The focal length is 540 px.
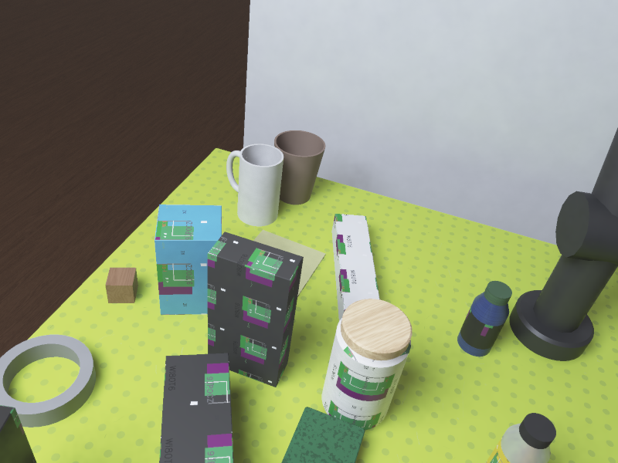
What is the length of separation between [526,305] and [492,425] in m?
0.18

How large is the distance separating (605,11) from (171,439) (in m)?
0.85

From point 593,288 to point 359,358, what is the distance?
0.33 meters

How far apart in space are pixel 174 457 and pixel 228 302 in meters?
0.16

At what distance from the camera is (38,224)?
2027 mm

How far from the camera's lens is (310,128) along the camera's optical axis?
111.6cm

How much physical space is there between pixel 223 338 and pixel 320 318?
159mm

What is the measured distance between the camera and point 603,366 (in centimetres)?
71.5

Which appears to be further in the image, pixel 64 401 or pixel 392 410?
pixel 392 410

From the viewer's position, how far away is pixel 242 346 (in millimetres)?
605

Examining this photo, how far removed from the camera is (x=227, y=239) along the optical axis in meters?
0.56

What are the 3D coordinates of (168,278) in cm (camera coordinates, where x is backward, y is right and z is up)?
(-65.5, -16.9, -5.7)

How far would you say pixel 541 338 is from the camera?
698 mm

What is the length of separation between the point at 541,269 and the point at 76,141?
7.296 feet

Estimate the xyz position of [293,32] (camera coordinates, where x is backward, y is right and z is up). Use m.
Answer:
(-1.010, -0.028, 0.371)

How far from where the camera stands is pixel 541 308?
27.96 inches

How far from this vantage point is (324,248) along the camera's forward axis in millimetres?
833

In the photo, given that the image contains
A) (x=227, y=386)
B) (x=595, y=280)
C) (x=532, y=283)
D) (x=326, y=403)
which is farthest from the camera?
(x=532, y=283)

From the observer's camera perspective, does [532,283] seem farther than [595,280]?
Yes

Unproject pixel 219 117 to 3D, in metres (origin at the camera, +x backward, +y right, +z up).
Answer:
(-2.820, -0.467, 0.591)

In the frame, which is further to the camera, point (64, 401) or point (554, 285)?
point (554, 285)

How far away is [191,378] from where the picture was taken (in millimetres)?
545

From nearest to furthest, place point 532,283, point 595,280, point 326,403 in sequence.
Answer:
point 326,403
point 595,280
point 532,283
